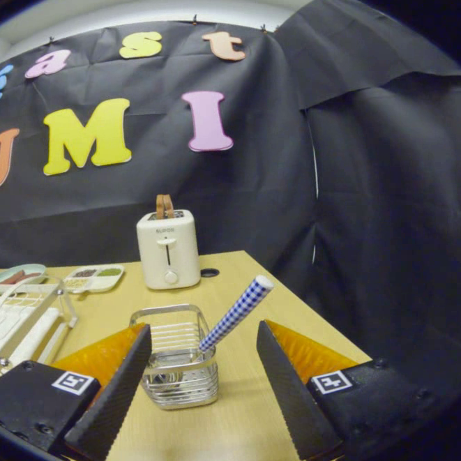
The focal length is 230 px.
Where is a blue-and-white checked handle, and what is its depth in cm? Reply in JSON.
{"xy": [239, 313], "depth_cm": 13.6}
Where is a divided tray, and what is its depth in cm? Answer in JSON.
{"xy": [94, 277], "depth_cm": 51.9}
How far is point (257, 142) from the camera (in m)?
0.77
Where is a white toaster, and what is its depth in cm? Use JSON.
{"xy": [168, 251], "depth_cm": 43.3}
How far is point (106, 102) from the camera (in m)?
0.63
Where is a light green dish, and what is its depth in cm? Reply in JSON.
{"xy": [17, 275], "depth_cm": 49.8}
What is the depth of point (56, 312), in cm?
32.8
